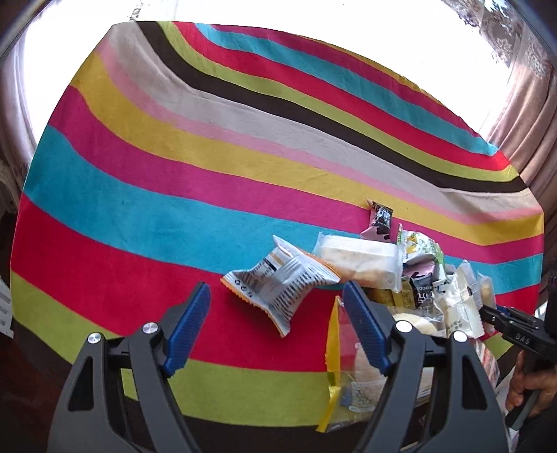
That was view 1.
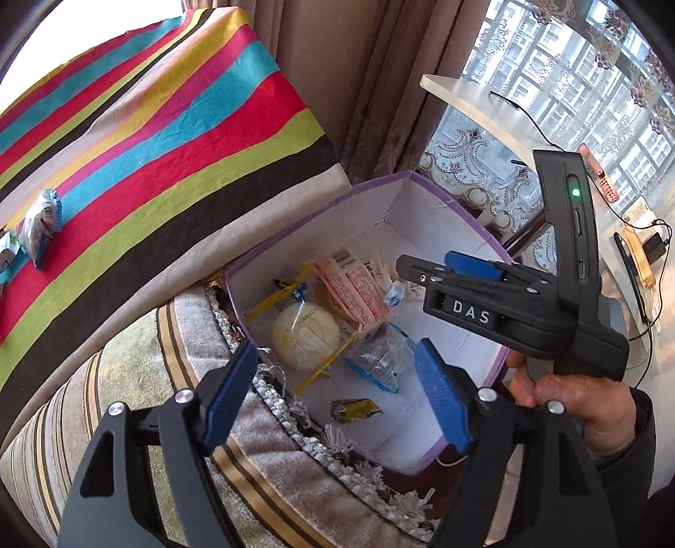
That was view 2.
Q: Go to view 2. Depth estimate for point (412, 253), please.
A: Roughly 42.3 centimeters from the viewpoint.
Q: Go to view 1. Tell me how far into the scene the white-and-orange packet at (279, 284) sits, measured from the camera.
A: About 13.5 centimeters from the camera.
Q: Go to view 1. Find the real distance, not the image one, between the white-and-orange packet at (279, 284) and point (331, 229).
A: roughly 10.0 centimeters
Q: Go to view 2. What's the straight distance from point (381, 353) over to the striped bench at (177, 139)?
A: approx 37.0 centimeters
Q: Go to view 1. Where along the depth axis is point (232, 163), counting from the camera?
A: It's about 22.6 centimeters away.
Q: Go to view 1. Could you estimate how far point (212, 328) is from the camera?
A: 13.3 centimeters.
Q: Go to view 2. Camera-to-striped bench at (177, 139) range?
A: 25.2 centimeters from the camera.
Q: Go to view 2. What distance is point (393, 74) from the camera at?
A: That's 56.6 centimeters.
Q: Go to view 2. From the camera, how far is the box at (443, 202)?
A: 34.9 centimeters from the camera.
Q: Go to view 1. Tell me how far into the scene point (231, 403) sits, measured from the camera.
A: Approximately 10.4 centimeters.
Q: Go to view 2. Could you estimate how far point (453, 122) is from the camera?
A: Roughly 83.2 centimeters.
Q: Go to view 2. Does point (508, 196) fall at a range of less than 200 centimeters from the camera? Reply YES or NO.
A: YES
